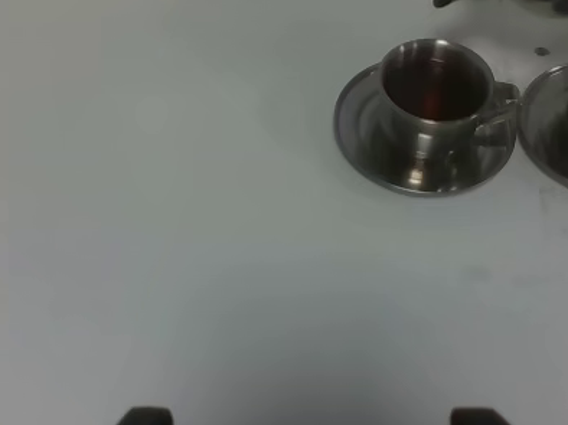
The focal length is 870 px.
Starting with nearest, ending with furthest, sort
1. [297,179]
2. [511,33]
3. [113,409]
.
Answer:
1. [113,409]
2. [297,179]
3. [511,33]

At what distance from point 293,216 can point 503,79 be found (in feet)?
0.49

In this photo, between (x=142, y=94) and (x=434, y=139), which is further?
(x=142, y=94)

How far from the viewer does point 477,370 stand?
1.218 ft

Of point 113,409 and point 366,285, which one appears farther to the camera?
point 366,285

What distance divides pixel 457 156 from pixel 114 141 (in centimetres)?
17.1

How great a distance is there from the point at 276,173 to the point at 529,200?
125 mm

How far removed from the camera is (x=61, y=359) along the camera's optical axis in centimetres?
37.0

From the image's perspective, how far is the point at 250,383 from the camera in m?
0.36

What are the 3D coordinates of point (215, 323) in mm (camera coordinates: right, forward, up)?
(-30, 382, -49)

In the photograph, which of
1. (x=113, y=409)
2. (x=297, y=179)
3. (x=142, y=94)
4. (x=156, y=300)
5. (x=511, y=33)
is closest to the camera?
(x=113, y=409)

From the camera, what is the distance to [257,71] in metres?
0.47

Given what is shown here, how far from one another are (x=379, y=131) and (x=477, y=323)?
0.11 meters

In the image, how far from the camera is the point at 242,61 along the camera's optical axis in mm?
478

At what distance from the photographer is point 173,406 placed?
1.176ft

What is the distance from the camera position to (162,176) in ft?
1.41

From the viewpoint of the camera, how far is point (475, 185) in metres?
0.42

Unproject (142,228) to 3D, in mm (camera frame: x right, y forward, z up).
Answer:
(-67, 411, -7)

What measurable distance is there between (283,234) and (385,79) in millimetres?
90

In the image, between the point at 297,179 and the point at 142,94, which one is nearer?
the point at 297,179

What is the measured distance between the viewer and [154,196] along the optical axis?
0.42 meters

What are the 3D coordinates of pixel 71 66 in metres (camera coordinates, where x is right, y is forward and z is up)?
(-0.114, 0.471, 0.078)

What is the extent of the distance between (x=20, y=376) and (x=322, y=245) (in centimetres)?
14.4
